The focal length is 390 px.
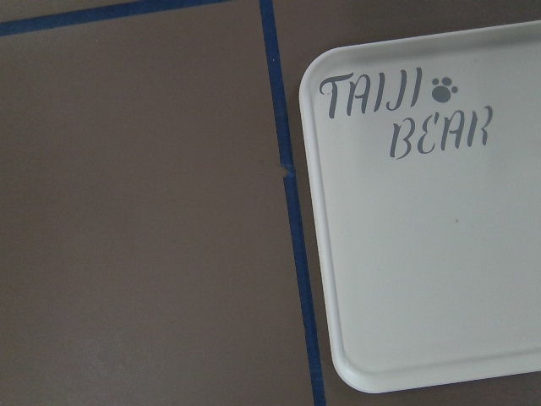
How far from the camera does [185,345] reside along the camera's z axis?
1.055ft

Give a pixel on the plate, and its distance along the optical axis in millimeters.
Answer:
(439, 255), 312 millimeters

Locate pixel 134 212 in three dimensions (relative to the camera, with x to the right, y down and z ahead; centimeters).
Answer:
(-10.8, 0.6, 31.2)

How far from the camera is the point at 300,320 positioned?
31.9cm

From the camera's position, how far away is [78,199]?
0.311 metres

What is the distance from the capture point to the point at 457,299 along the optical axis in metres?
0.316

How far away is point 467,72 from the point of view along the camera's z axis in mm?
299

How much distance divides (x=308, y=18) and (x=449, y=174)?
6.38 inches

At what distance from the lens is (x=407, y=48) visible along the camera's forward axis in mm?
295

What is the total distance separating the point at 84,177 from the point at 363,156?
0.218 meters

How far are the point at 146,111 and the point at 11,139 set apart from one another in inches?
4.29

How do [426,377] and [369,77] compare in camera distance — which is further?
[426,377]

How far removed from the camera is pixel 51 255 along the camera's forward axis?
12.41 inches

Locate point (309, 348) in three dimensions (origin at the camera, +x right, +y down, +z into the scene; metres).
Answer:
(0.032, 0.117, 0.321)

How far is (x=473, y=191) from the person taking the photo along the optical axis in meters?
0.308

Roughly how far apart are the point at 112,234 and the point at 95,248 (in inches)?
0.70
